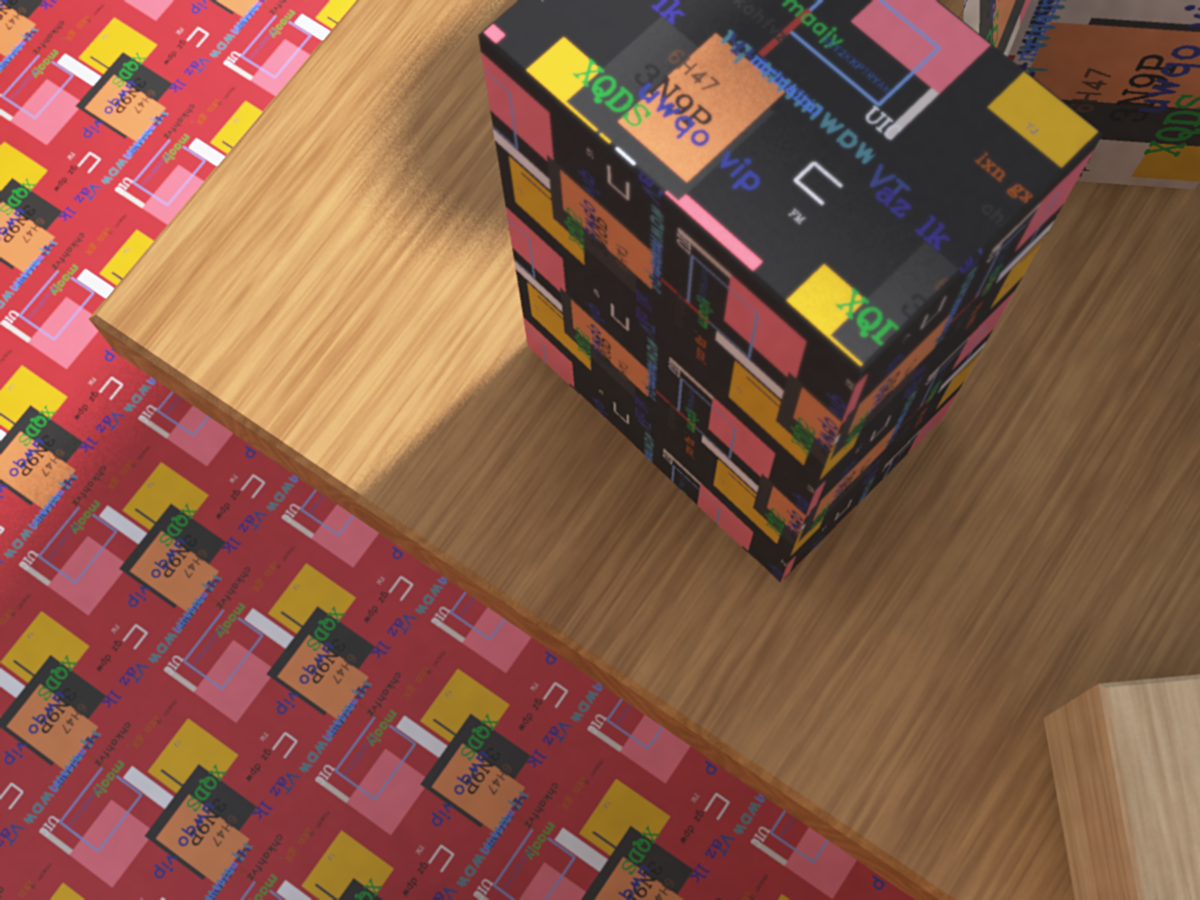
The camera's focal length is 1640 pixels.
Looking through the camera, the box at pixel (769, 231) is about 28.7 cm away.
Seen from the camera, the spot at pixel (636, 274) lies at a depth of 33.3 cm.
Measured point to point, the box at pixel (769, 231) and the spot at pixel (521, 222) are 9.4 cm apart.
The distance separating the spot at pixel (636, 274) and the spot at pixel (753, 405) is roughly 3.6 cm.
